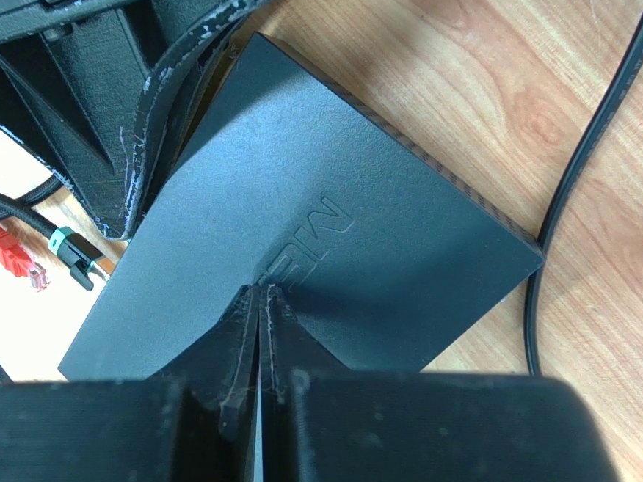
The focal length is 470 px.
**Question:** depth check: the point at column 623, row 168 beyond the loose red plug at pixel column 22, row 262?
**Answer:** no

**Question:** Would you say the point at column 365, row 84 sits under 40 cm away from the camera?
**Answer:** yes

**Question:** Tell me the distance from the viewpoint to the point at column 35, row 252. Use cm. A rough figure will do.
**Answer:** Looks like 21 cm.

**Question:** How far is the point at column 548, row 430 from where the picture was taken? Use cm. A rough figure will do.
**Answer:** 3 cm from the camera.

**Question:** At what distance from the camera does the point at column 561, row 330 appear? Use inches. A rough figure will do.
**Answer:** Maybe 6 in.

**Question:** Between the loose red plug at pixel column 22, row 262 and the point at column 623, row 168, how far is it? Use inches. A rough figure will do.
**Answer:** Estimated: 9 in.

